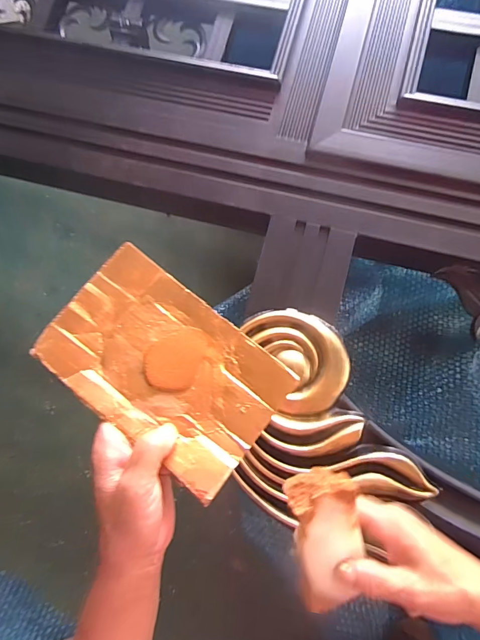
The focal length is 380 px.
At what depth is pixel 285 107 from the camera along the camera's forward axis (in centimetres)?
46.1

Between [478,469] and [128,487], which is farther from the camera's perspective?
[478,469]

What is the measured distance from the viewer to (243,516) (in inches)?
25.47

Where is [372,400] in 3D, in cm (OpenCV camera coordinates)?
(24.8, 15.0, 70.1)

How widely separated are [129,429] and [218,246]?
501mm

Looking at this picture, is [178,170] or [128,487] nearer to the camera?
[128,487]

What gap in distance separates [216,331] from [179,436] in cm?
8.3

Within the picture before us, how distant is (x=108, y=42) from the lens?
0.53m

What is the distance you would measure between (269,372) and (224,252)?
0.48 m

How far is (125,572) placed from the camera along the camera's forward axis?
0.25 m

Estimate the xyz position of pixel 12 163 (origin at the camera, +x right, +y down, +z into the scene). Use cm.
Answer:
(-29.8, -20.6, 49.3)

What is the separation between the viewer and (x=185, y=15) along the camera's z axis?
1.763ft

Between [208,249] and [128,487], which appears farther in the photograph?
[208,249]

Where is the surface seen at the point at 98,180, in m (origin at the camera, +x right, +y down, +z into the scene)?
(-0.173, -0.171, 0.459)

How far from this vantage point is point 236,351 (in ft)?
0.96

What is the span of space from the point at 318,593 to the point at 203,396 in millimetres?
170

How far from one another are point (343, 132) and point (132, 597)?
0.49 metres

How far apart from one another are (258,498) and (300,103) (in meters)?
0.46

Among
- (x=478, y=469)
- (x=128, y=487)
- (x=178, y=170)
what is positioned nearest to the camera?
(x=128, y=487)

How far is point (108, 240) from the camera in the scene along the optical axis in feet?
2.40

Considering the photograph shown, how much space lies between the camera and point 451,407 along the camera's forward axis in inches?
26.67

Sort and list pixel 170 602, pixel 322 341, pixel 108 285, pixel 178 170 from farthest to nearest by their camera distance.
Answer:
pixel 170 602
pixel 178 170
pixel 322 341
pixel 108 285

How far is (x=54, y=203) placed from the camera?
29.46 inches
